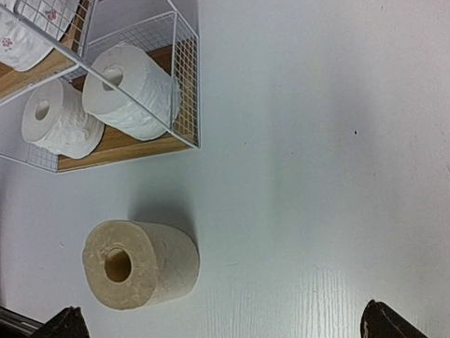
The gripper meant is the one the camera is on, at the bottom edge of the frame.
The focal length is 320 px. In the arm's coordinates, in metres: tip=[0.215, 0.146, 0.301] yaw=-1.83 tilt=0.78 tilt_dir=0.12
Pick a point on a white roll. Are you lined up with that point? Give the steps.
White roll: pixel (55, 124)
Spot straight below the gripper: (310, 266)
Offset right in the image: about -0.334 m
Offset up in the image: about 0.200 m
Image right, in the arm's axes = (cos(yaw), sin(yaw)) = (cos(-1.83), sin(-1.83)) = (-0.256, -0.967)
Image up, in the arm's axes = (-sin(yaw), cos(yaw)) = (0.967, -0.256)
Move = offset right * image right + offset up * image up = -0.334 * (-0.256, -0.967) + 0.200 * (0.967, -0.256) = (0.279, 0.272) m
Target = tip + move = (0.215, 0.146) + (0.279, 0.272) = (0.494, 0.418) m
Distance to move = sqrt(0.279^2 + 0.272^2) = 0.390 m
Lined up (within 0.02 m)? 0.390 >= 0.02, so no
